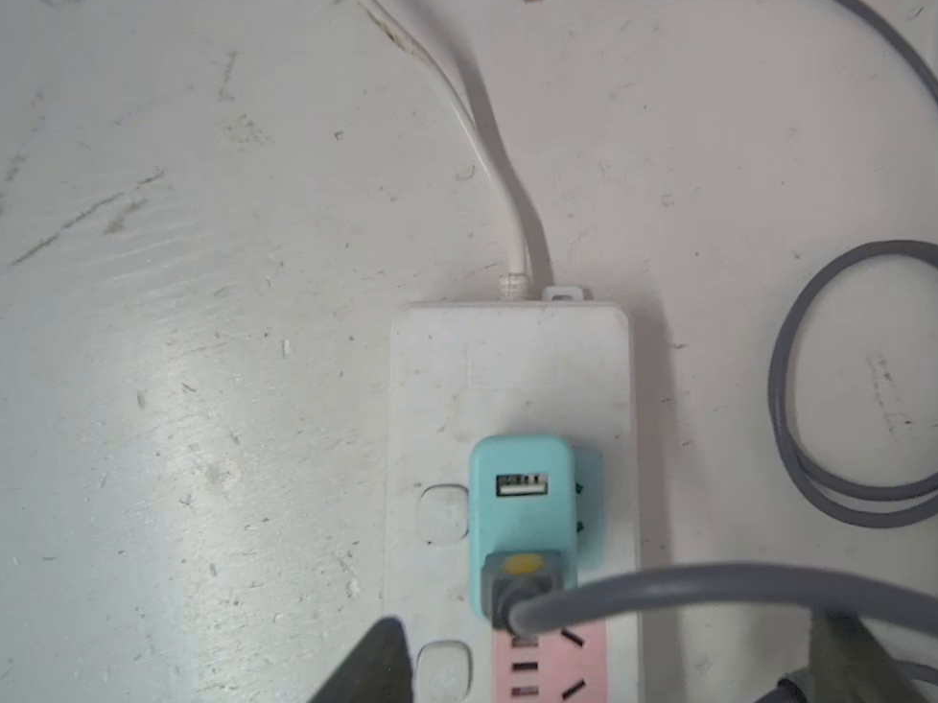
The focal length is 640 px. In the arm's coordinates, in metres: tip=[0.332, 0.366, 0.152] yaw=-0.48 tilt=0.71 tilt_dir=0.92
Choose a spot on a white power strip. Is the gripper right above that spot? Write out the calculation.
White power strip: at (509, 361)
Spot straight below the gripper: (521, 558)
Gap right in the image ≈ -0.002 m
Gap up in the image ≈ 0.052 m
Image right, in the arm's axes = (cos(yaw), sin(yaw)) = (cos(-0.48), sin(-0.48)) = (0.887, -0.462)
Image up, in the arm's axes = (-sin(yaw), cos(yaw)) = (0.462, 0.887)
Move = gap right * image right + gap up * image up = -0.002 * (0.887, -0.462) + 0.052 * (0.462, 0.887) = (0.022, 0.047) m
New position = tip + move = (0.332, 0.366) + (0.022, 0.047) = (0.354, 0.413) m
Distance to move = sqrt(0.022^2 + 0.047^2) = 0.052 m
Lined up (within 0.02 m)? 0.052 >= 0.02, so no
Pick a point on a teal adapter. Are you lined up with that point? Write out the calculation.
Teal adapter: at (523, 508)
Spot straight below the gripper: (521, 558)
Gap right in the image ≈ 0.001 m
Gap up in the image ≈ 0.012 m
Image right, in the arm's axes = (cos(yaw), sin(yaw)) = (cos(-0.48), sin(-0.48)) = (0.887, -0.462)
Image up, in the arm's axes = (-sin(yaw), cos(yaw)) = (0.462, 0.887)
Move = gap right * image right + gap up * image up = 0.001 * (0.887, -0.462) + 0.012 * (0.462, 0.887) = (0.006, 0.010) m
New position = tip + move = (0.332, 0.366) + (0.006, 0.010) = (0.338, 0.376) m
Distance to move = sqrt(0.006^2 + 0.010^2) = 0.012 m
Lined up (within 0.02 m)? 0.012 < 0.02, so yes
